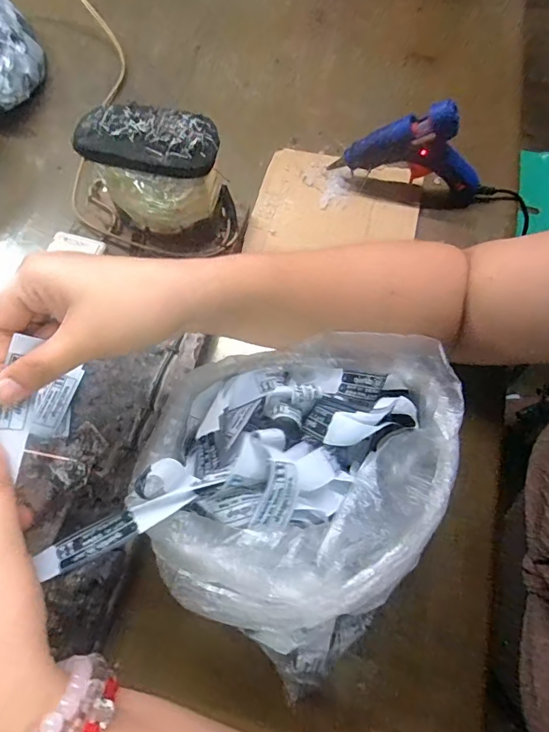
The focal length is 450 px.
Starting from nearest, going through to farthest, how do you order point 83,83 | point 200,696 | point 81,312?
point 81,312 < point 200,696 < point 83,83

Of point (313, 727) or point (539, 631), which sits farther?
point (313, 727)

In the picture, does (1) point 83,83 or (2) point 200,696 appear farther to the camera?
(1) point 83,83

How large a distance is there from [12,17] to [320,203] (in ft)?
1.340

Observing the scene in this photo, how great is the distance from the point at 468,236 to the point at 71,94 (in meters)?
0.473

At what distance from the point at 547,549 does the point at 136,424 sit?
11.04 inches

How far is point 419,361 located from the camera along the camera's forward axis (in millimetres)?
313

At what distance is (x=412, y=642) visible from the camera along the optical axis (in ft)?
1.027

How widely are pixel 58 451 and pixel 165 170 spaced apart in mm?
206

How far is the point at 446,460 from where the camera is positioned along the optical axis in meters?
0.261

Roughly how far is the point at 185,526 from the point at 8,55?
0.518 metres

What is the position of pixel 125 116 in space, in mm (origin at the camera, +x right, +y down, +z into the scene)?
(-108, -181, 323)

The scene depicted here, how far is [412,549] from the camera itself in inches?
9.04

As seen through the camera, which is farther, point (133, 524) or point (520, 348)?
point (520, 348)

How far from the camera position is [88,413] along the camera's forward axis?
343 millimetres

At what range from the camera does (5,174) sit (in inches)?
18.58

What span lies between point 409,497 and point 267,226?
29.4 centimetres

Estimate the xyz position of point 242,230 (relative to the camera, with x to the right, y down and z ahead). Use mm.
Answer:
(-30, -124, 409)

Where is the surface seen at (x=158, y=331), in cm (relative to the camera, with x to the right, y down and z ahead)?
(-6.2, -1.8, 23.7)

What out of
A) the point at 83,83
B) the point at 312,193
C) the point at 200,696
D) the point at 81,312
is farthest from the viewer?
the point at 83,83

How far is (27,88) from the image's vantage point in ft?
1.594

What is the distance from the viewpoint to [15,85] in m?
0.465

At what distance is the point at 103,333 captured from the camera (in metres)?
0.224
